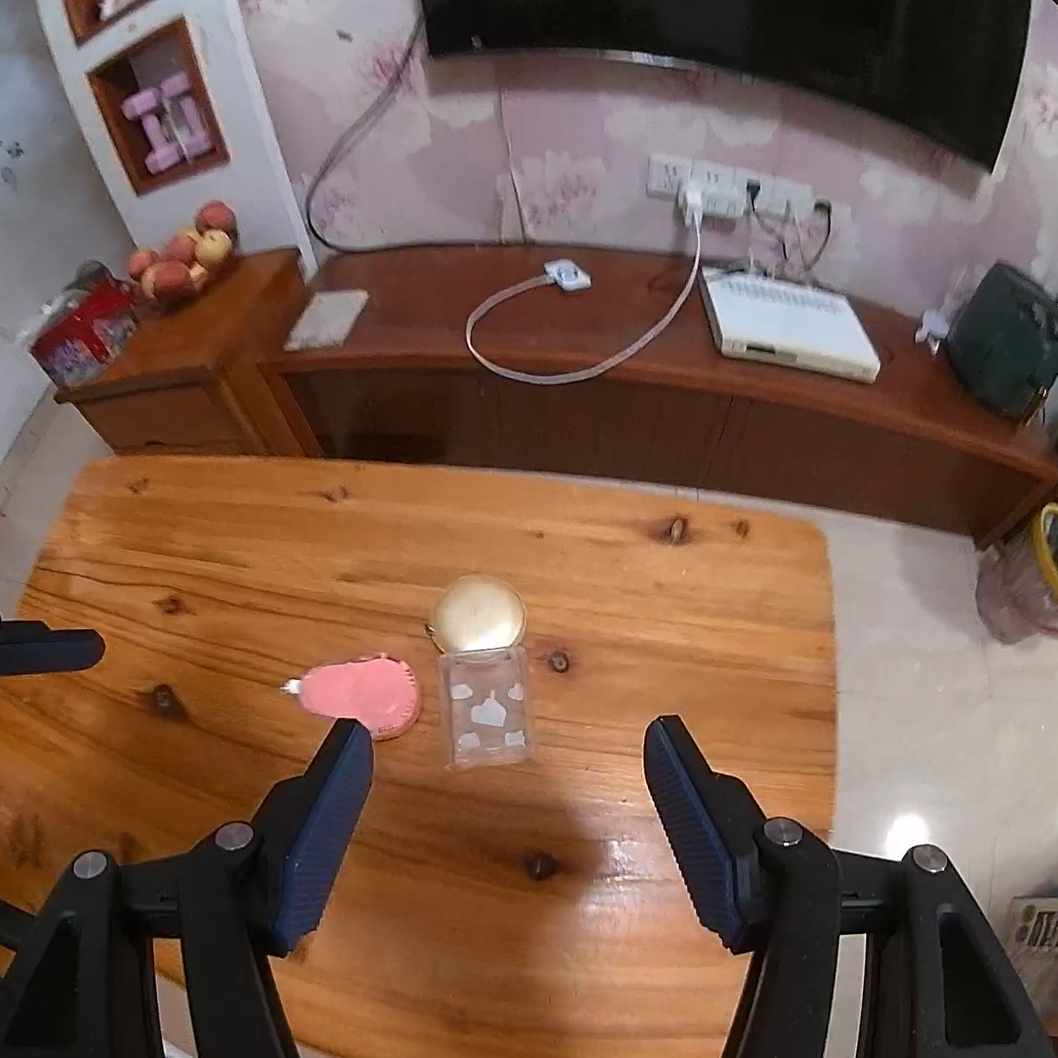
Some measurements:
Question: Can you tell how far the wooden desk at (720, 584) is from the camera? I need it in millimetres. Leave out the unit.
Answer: 304

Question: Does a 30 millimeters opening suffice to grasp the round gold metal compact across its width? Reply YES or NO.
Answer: NO.

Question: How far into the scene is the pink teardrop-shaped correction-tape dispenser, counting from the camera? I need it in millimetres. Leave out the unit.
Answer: 271

